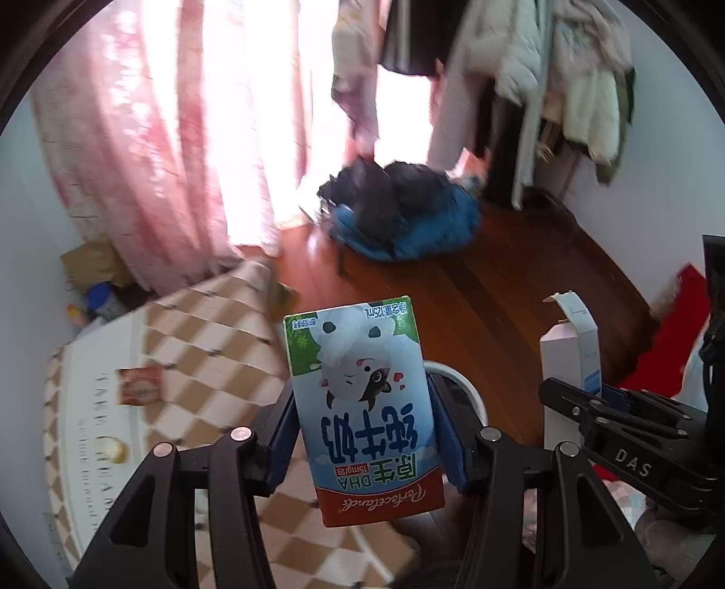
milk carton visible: 1
